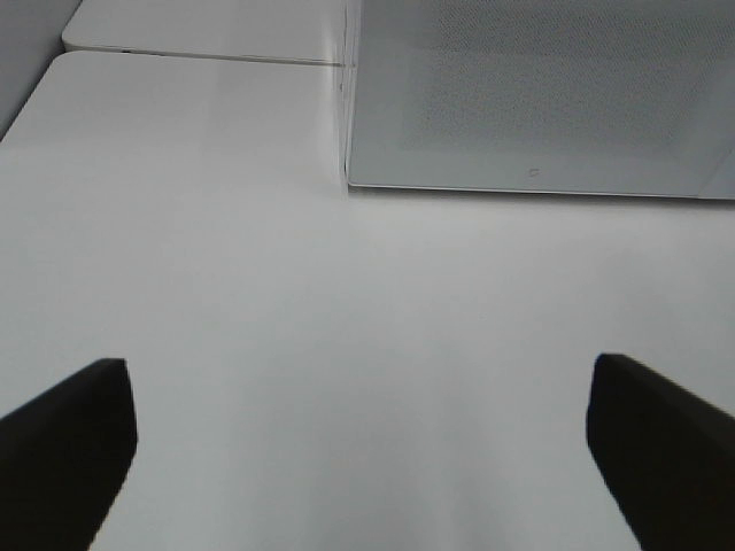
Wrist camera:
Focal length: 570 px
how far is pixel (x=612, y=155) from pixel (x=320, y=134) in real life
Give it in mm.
~274 millimetres
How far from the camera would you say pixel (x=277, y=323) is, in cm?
~42.2 centimetres
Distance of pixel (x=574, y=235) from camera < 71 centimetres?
yes
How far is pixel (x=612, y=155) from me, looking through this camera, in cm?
~47.8 centimetres
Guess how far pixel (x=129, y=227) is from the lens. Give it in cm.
~47.7 centimetres
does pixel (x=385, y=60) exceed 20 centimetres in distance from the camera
yes
